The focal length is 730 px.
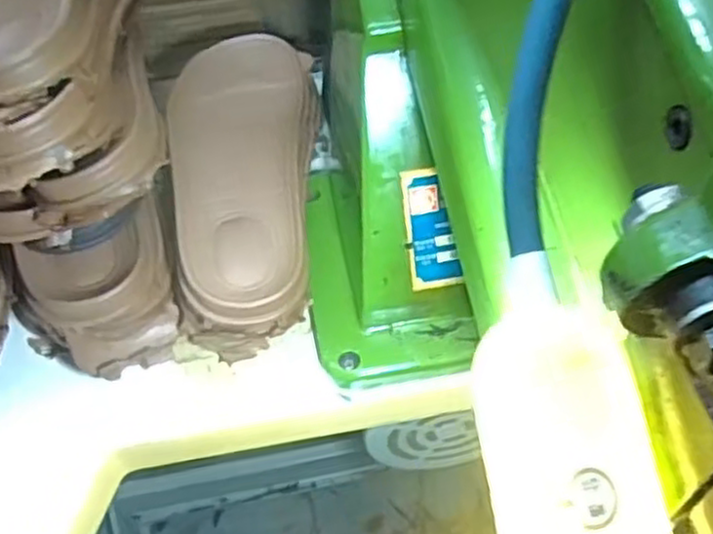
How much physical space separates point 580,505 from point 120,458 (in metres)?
0.390

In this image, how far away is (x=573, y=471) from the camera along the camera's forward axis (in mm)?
146

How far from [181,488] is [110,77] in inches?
32.45

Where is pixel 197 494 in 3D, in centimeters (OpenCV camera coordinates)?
(-24.0, 34.4, 110.5)

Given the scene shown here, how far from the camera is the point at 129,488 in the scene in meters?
1.083

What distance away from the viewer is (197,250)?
0.443 meters

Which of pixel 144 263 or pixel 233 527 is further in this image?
pixel 233 527

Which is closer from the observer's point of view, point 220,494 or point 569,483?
point 569,483

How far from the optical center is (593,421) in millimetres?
150

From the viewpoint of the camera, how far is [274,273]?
44.5 centimetres

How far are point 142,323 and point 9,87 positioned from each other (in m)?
0.164

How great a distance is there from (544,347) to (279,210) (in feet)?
1.068

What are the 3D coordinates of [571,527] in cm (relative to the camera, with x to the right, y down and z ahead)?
(4.2, 5.1, 14.3)

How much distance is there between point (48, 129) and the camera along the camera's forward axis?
356 millimetres

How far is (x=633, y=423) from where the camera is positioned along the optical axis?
15.2 cm

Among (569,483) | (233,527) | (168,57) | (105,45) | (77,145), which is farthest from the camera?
(233,527)

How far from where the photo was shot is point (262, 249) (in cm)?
45.1

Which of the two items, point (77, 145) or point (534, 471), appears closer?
point (534, 471)

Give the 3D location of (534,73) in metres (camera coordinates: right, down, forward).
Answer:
(0.039, -0.042, 0.158)

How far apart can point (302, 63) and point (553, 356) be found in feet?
1.600

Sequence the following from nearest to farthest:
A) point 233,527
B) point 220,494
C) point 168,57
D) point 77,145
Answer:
point 77,145, point 168,57, point 220,494, point 233,527

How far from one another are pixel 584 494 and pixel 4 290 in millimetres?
414

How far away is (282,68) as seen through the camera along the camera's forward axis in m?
0.567
